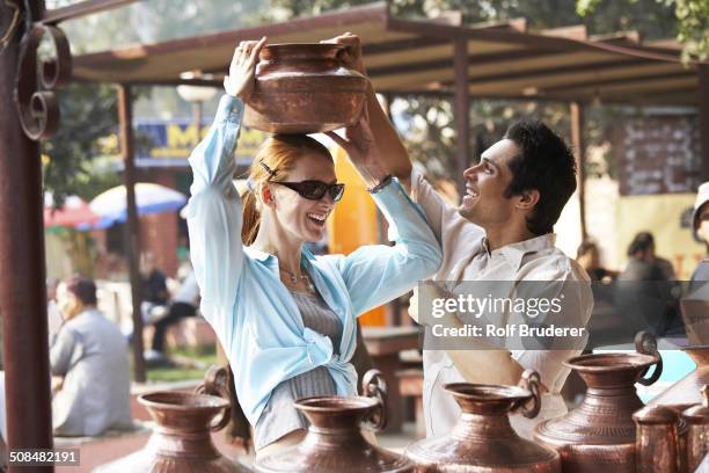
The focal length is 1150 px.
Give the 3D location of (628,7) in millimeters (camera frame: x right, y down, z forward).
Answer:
(3294, -2751, 13875)

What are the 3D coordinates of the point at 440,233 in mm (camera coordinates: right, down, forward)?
(258, -9, 3449)

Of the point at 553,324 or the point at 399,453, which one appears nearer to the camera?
the point at 399,453

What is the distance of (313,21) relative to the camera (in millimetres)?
7324

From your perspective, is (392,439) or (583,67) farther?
(583,67)

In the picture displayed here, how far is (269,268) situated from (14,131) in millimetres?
926

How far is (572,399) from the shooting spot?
30.8 feet

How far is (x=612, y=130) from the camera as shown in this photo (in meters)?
17.9

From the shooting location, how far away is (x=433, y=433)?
3.24 metres

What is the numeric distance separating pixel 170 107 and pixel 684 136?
171 feet

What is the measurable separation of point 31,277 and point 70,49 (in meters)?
0.66

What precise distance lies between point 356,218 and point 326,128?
278 inches

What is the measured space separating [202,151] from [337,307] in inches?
24.6

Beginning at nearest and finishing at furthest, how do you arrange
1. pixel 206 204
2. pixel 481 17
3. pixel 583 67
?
pixel 206 204 → pixel 583 67 → pixel 481 17

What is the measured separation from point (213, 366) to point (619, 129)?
14909mm

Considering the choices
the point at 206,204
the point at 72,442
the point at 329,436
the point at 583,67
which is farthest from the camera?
the point at 583,67

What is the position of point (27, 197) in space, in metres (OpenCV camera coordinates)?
(-0.94, -0.11, 3.30)

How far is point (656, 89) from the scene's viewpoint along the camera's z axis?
1341 centimetres

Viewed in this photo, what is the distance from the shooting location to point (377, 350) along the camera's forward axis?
862 cm

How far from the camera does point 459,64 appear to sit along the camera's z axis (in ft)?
27.0

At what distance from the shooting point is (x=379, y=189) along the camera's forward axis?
327cm

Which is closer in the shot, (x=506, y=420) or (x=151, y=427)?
(x=506, y=420)

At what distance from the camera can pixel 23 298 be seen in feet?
10.8
